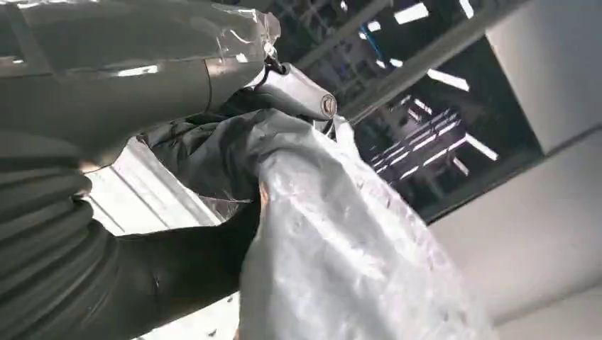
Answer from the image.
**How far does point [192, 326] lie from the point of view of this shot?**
The camera is 23.2 centimeters from point [192, 326].

